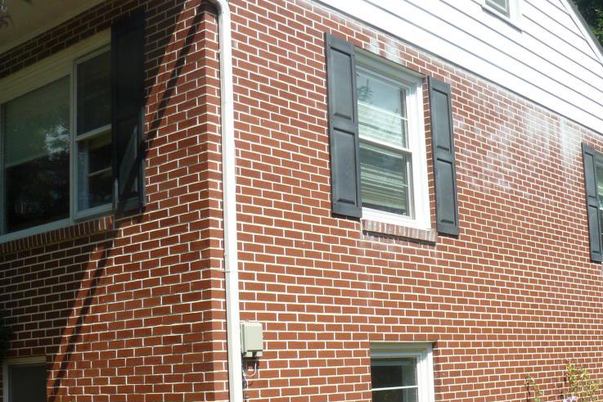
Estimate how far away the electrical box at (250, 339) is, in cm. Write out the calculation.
Opposite edges: (251, 321), (252, 358)
Physical span ≈ 25.6 cm
Span in pixels = sqrt((252 - 251)^2 + (358 - 321)^2) = 37 px
Focal length ≈ 870 px
Distance from the camera = focal length * physical span / span in pixels = 870 * 25.6 / 37 = 601.9 cm
